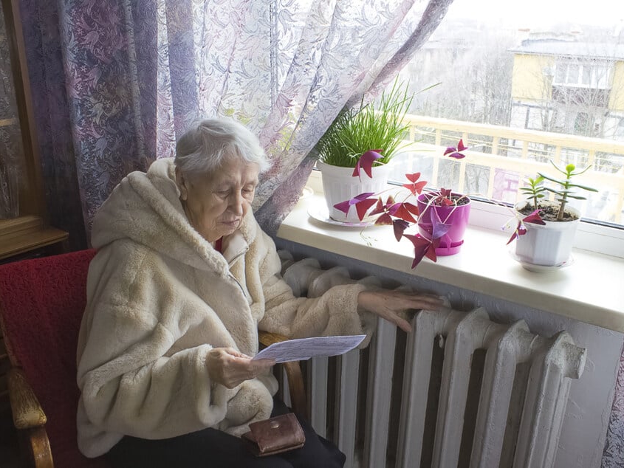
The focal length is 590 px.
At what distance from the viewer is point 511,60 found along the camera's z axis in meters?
1.57

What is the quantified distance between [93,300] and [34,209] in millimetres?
841

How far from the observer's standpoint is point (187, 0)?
172 cm

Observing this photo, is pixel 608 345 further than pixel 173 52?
No

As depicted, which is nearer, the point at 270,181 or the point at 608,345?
the point at 608,345

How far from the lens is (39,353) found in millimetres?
1517

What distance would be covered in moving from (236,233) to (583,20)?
1.03m

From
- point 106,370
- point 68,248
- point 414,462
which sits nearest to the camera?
point 106,370

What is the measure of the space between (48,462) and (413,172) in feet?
4.18

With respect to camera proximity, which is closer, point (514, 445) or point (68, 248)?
point (514, 445)

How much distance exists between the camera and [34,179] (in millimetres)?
2047

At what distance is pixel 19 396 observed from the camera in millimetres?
1341

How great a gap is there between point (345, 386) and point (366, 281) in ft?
1.06

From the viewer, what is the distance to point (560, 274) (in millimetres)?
1432

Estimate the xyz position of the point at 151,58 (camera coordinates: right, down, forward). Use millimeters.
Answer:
(-487, -533, 1805)

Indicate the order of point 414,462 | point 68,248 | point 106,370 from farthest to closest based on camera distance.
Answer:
point 68,248 > point 414,462 > point 106,370

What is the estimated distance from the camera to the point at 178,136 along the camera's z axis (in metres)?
1.86

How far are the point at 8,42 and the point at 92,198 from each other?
1.80ft

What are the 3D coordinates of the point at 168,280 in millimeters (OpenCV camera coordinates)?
(-339, 109, 1407)

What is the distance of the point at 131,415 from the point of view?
1.34m

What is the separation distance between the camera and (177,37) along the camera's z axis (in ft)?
5.79

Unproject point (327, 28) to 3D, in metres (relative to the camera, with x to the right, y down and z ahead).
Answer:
(0.04, -0.52, 1.50)

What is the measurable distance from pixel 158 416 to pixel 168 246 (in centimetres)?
39
